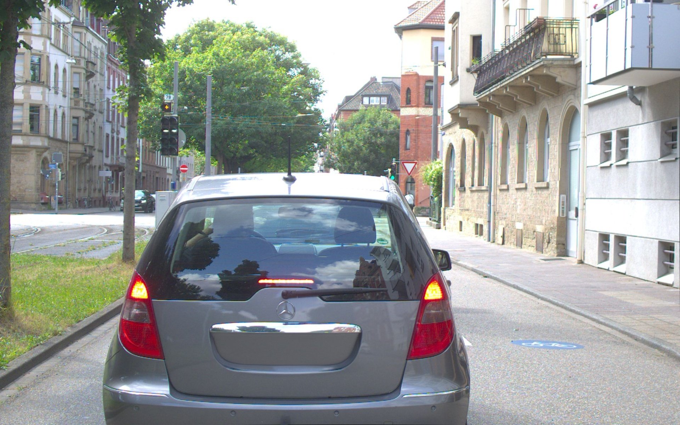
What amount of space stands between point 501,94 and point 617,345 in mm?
23466

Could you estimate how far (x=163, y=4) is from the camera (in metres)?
22.1

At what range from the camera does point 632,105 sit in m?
23.7

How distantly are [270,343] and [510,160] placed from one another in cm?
3365

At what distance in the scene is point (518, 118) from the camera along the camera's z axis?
37.1 meters

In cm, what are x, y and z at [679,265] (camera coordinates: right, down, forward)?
(589, 99, 2091)

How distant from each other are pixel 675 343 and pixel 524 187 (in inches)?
907

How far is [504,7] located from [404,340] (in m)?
35.9

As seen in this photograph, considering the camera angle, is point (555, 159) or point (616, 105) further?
point (555, 159)

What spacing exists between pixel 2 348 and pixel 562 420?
16.1ft

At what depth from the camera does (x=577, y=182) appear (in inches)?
1155

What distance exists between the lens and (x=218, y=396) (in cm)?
549

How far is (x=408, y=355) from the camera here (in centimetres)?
553

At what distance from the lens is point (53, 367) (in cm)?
1031

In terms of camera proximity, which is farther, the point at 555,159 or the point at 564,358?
the point at 555,159

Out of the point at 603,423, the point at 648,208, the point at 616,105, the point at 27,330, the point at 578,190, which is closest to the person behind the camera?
the point at 603,423

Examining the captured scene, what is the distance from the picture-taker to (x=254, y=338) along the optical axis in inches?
215

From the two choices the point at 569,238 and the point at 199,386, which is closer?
the point at 199,386

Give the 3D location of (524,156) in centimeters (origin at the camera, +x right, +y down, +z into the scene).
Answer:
(552, -151, 3585)

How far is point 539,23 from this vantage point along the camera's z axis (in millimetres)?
33662

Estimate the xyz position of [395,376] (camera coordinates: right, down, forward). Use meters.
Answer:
(0.26, 0.76, 5.49)

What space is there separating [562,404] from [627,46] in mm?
12107

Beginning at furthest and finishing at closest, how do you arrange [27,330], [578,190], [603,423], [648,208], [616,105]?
[578,190], [616,105], [648,208], [27,330], [603,423]
